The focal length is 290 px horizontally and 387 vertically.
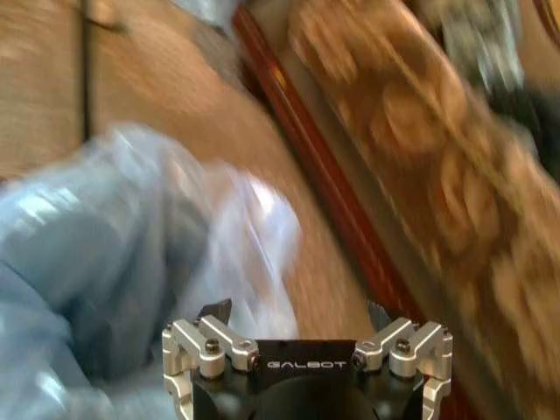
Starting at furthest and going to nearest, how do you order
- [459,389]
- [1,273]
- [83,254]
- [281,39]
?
[281,39] → [459,389] → [83,254] → [1,273]

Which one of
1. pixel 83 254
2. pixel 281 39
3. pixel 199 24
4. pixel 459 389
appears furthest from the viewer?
pixel 199 24

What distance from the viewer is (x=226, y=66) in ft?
3.421

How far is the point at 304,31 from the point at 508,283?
2.027 feet

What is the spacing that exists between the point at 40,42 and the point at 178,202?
608 millimetres

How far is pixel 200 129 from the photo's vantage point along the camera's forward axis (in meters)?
0.812

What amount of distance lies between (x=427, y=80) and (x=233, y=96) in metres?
0.622

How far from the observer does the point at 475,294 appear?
52.4 centimetres

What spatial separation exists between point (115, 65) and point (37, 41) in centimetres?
15.3

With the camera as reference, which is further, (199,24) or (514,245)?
(199,24)

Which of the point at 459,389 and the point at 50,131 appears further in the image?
the point at 459,389

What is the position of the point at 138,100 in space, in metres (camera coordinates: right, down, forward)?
(-0.370, -0.222, 0.726)

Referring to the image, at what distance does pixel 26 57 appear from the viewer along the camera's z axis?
0.595 m

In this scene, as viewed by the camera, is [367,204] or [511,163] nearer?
[511,163]

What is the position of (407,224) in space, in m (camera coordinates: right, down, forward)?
(0.262, 0.014, 0.597)

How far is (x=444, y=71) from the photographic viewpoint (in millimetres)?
590

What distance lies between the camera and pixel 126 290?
0.931ft

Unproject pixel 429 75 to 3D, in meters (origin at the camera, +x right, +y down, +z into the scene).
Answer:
(0.305, -0.218, 0.588)

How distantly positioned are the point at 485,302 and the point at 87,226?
0.613m

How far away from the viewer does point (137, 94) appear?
0.732 m

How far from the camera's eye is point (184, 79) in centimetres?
87.5

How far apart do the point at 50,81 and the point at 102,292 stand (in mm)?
541

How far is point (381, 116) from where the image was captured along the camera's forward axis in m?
0.625
